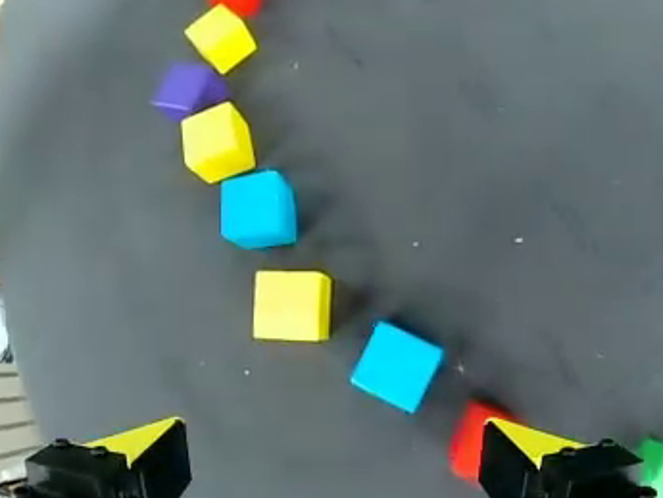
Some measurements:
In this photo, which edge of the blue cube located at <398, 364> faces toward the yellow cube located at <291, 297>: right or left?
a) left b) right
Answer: a) left
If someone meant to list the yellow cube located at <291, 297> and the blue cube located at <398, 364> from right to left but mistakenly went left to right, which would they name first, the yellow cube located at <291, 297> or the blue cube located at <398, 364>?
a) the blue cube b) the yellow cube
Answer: b) the yellow cube
